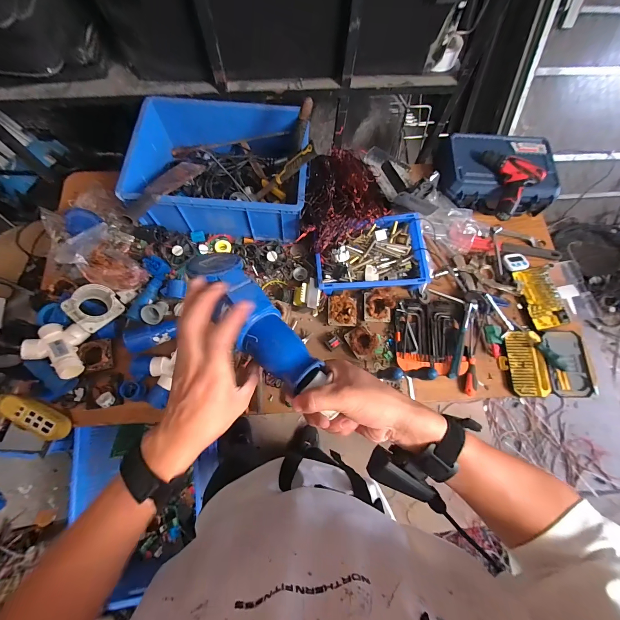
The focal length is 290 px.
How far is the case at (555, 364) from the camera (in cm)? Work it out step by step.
Edges: (507, 369), (590, 369)
True size ≈ 23.6 cm
Size in pixels = 590 - 507 = 83 px
Depth = focal length × true size / size in pixels = 290 × 23.6 / 83 = 82.5 cm
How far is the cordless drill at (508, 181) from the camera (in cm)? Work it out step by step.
Edges: (485, 151), (506, 220)
True size ≈ 21.8 cm
Size in pixels = √((506 - 485)² + (220 - 151)²) = 72 px
Depth = focal length × true size / size in pixels = 290 × 21.8 / 72 = 87.8 cm
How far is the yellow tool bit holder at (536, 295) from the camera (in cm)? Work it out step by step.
Edges: (528, 269), (553, 328)
True size ≈ 19.8 cm
Size in pixels = √((553 - 528)² + (328 - 269)²) = 64 px
Depth = focal length × true size / size in pixels = 290 × 19.8 / 64 = 89.7 cm
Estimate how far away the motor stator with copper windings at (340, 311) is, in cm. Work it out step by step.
Edges: (345, 291), (345, 327)
True size ≈ 10.0 cm
Size in pixels = 327 - 291 = 36 px
Depth = focal length × true size / size in pixels = 290 × 10.0 / 36 = 80.6 cm
